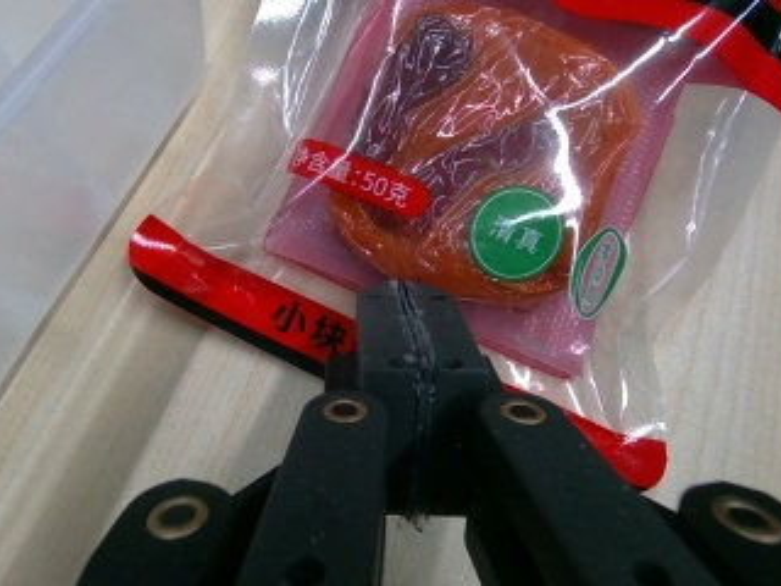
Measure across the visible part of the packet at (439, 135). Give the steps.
Physical size: about 13.2 cm
Opposite edges: (247, 64), (722, 241)
Size in the image = sqrt((722 - 247)^2 + (241 - 64)^2) = 507 px
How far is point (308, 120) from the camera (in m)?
0.127
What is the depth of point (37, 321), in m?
0.107
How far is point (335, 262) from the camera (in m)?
0.111
